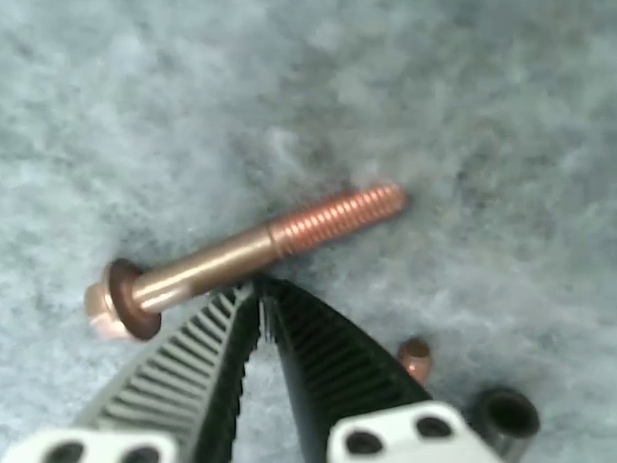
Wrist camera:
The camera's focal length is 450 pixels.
**Tell me how far into the scene the copper bolt at column 247, row 253 sits, measured from the camera. (Unit: m) Digits only.**
0.115

**Is the surface at column 421, row 326 at a shallower depth than the surface at column 8, row 24? True or false?**
False.

**quick q: the surface at column 28, row 412 under 0.3 meters from the cam? True or false?**
True.

